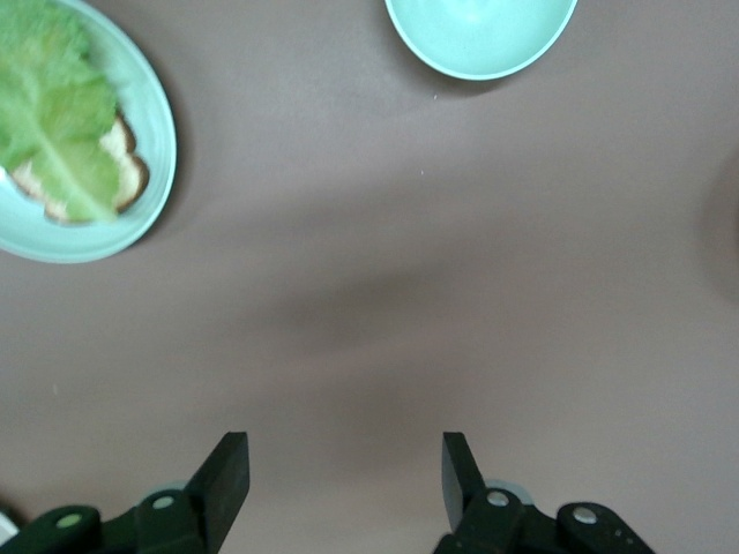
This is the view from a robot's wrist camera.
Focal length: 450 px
Work out how far point (372, 500) is from the camera's viewpoint. Use millimetres. Roughly is fine.
Somewhere near 489 millimetres.
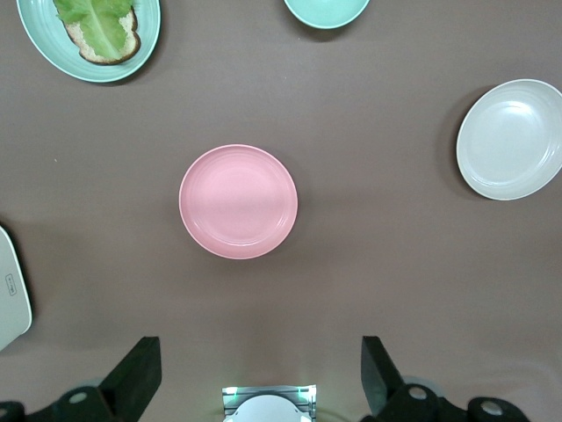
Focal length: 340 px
Work out how far point (162, 53) is from the camera's viewpoint. Use millimetres. Roughly is fine.
Somewhere near 528 millimetres.
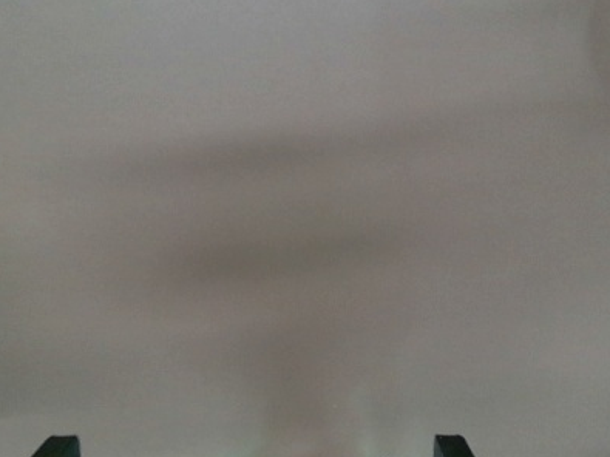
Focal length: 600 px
Work out how far point (377, 59) is from the camera's viewpoint. Use millimetres. Roughly is fine.
Somewhere near 547 millimetres.
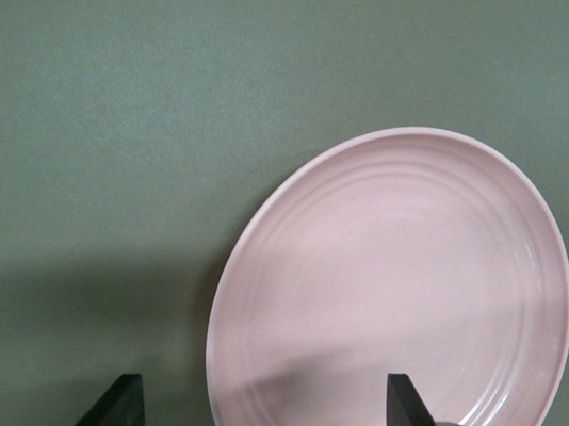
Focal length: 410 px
Work out how far point (17, 3) is from the camera's viewpoint. Use millimetres. Roughly is fine.
Somewhere near 162 millimetres.
